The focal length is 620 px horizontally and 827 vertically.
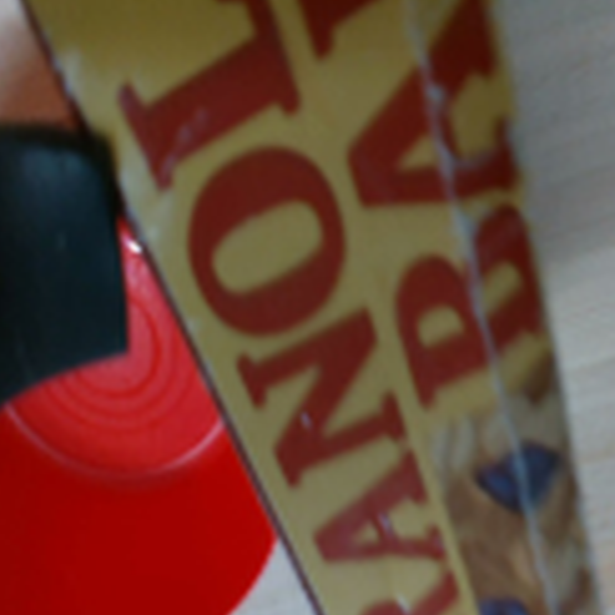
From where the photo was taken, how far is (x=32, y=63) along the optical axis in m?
0.166

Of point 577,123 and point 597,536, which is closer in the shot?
point 577,123

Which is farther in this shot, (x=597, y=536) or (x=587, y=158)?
(x=597, y=536)

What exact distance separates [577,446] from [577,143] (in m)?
0.095

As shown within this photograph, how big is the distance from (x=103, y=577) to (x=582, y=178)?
0.603 feet

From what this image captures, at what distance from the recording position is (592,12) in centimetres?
17.1

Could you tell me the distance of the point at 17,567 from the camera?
0.206 m

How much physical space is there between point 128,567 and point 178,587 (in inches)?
0.79

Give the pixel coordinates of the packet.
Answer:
[340, 284]

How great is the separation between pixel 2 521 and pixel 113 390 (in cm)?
4.8

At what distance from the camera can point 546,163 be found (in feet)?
0.622

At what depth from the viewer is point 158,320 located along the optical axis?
202 millimetres

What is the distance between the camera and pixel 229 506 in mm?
210

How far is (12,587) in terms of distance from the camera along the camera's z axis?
0.667ft

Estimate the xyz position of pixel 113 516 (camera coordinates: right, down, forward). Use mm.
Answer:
(-69, 56, 223)

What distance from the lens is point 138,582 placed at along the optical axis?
0.700 feet

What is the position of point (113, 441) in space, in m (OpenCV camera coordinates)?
(-0.068, 0.035, 0.221)
